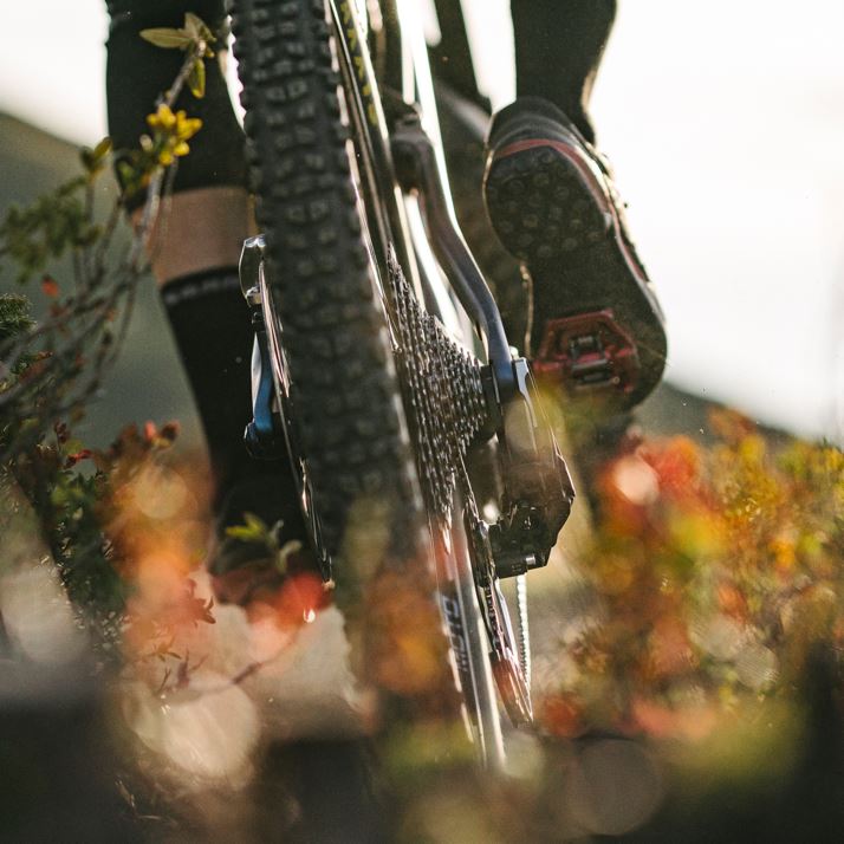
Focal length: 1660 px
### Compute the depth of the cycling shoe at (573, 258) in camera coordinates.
The cycling shoe at (573, 258) sits about 1.304 m away.

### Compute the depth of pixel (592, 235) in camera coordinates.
Pixel (592, 235) sits about 1.288 m away.

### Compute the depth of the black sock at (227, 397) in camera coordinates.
The black sock at (227, 397) sits about 1.238 m away.

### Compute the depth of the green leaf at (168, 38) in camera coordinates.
The green leaf at (168, 38) sits about 1.019 m away.

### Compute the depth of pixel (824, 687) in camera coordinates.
Pixel (824, 687) sits about 1.137 m away.

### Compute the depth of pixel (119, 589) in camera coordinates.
Pixel (119, 589) sits about 1.121 m away.

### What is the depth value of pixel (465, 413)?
1.021 m, roughly.

